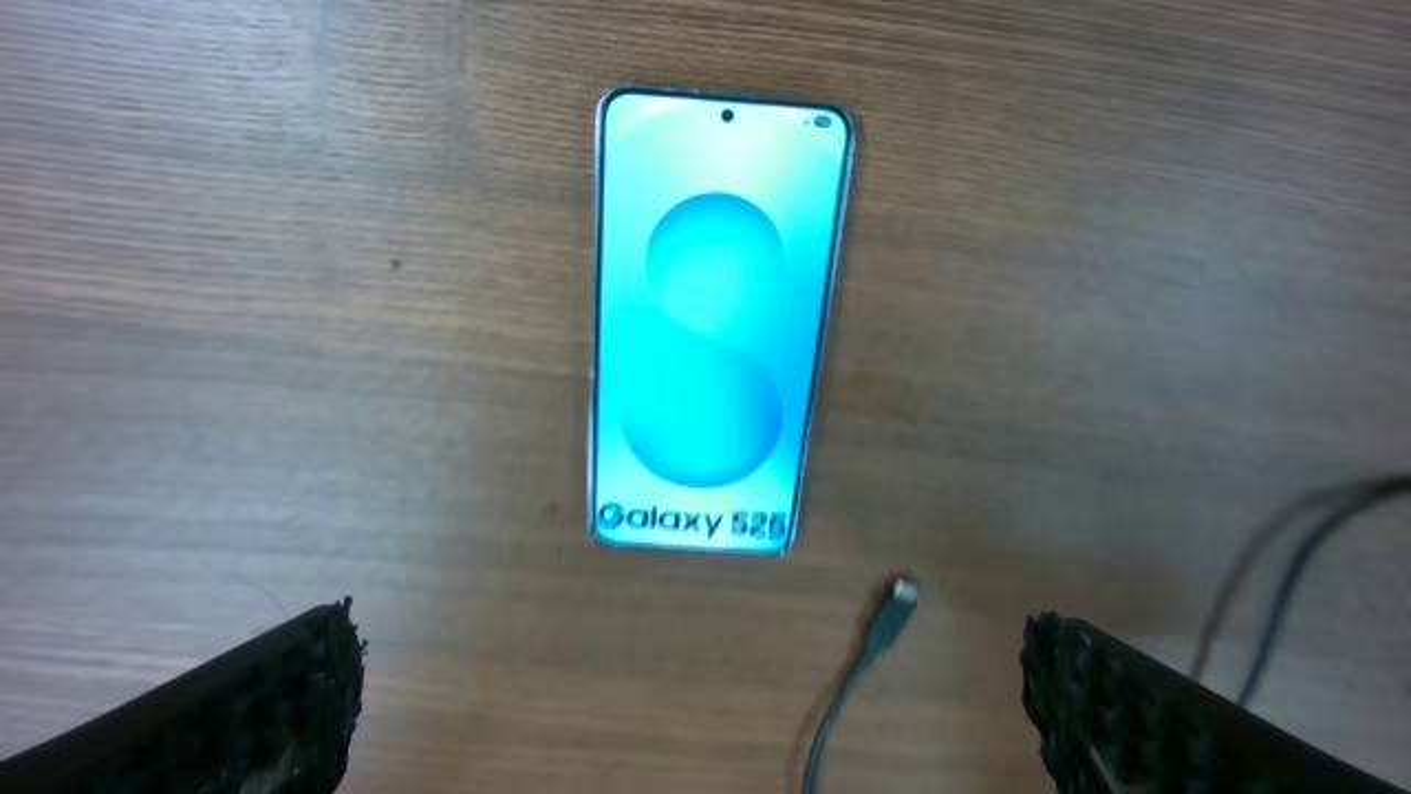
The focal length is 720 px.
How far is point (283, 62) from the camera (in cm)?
19.4
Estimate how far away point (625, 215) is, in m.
0.20
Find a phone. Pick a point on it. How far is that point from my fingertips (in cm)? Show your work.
Where the fingertips would meet: at (699, 652), depth: about 9.5 cm
Phone: at (722, 166), depth: about 19.8 cm
Ahead = object depth - fingertip depth = 19.8 - 9.5 = 10.3 cm
Right of the fingertips: about 0.5 cm
Down from the fingertips: about -9.9 cm
Distance = sqrt(ahead^2 + right^2 + down^2) = sqrt(10.3^2 + 0.5^2 + (-9.9)^2) = 14.3 cm
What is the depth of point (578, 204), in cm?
21.0
